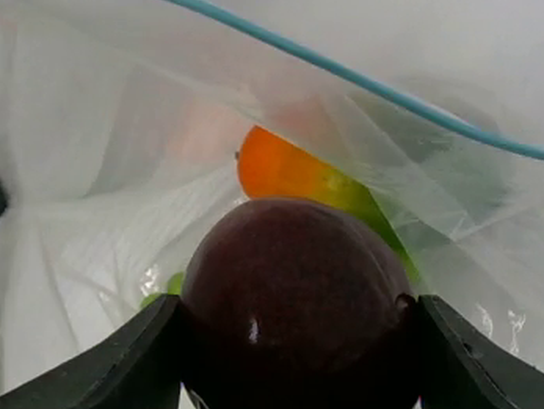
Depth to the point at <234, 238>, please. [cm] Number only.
12.9
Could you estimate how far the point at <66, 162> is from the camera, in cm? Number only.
34.9
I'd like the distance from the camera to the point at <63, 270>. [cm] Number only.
34.0
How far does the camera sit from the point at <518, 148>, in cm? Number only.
28.9
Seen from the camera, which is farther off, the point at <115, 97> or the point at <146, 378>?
point at <115, 97>
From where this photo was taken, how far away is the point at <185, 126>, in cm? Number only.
33.3
